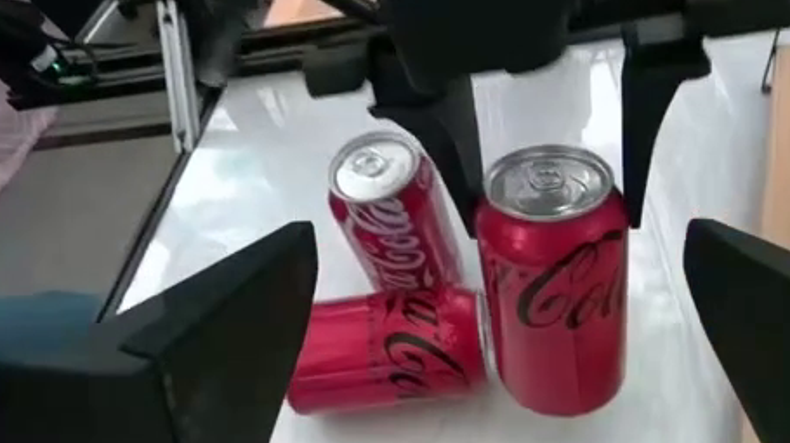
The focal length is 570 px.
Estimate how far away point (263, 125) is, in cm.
57.3
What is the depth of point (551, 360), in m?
0.254
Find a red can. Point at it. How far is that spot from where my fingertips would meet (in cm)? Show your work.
Where the fingertips would meet: pixel (501, 260), depth ≈ 10.9 cm
Red can: pixel (389, 353), depth ≈ 31.3 cm
Ahead = object depth - fingertip depth = 31.3 - 10.9 = 20.4 cm
Right of the fingertips ≈ -4.2 cm
Down from the fingertips ≈ 8.6 cm
Total distance = √(ahead² + right² + down²) = √(20.4² + (-4.2)² + 8.6²) = 22.5 cm
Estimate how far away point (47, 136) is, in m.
2.209
